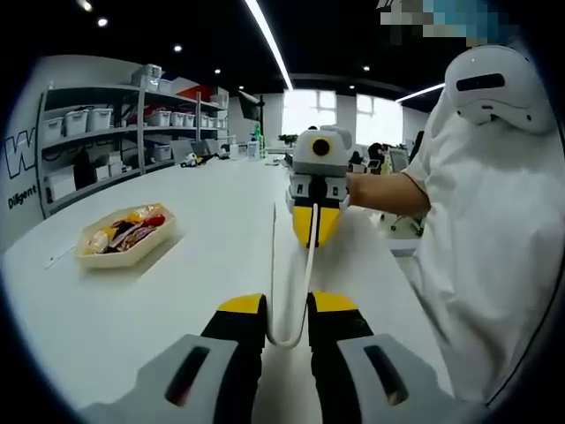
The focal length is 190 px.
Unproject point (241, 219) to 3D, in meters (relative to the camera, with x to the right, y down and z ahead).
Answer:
(-0.083, 0.014, 0.337)

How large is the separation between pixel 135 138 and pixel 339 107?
16.472 ft

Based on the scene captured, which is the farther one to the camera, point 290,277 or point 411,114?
point 411,114

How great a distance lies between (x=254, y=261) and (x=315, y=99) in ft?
18.357

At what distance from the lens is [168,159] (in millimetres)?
2402

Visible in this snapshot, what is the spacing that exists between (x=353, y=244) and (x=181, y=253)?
247 mm

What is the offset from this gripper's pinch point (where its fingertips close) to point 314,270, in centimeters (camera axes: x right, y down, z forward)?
(3.5, 1.7, 8.1)

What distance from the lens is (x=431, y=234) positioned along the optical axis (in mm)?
191

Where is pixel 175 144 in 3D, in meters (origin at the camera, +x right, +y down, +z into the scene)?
(-1.522, -0.922, 2.098)

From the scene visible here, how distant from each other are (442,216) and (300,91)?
18.608 ft

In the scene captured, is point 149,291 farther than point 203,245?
No

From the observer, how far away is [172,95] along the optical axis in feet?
6.822

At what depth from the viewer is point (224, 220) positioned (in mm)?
332

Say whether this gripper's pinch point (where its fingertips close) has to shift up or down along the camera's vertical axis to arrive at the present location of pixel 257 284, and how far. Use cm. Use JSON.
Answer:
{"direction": "down", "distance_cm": 2.5}

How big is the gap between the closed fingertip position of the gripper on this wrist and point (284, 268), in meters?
0.088

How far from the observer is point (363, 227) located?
1.026ft

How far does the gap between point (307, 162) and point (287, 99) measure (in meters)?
5.538

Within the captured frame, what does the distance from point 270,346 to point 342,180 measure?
0.713 feet

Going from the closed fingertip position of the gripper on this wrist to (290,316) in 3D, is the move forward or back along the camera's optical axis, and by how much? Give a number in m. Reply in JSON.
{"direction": "forward", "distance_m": 0.020}

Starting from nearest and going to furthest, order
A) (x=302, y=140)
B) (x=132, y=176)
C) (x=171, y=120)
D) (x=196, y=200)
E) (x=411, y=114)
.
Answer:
1. (x=302, y=140)
2. (x=196, y=200)
3. (x=132, y=176)
4. (x=171, y=120)
5. (x=411, y=114)

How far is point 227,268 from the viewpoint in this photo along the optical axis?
20.4 cm

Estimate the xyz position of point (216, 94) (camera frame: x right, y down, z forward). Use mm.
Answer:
(-1714, -2864, 3682)

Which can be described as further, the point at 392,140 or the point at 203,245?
the point at 392,140

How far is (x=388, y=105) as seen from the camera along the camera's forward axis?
4312mm

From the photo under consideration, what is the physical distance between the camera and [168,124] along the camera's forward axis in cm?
224.9

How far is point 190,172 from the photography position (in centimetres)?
87.9

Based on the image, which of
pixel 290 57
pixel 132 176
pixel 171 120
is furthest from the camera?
pixel 290 57
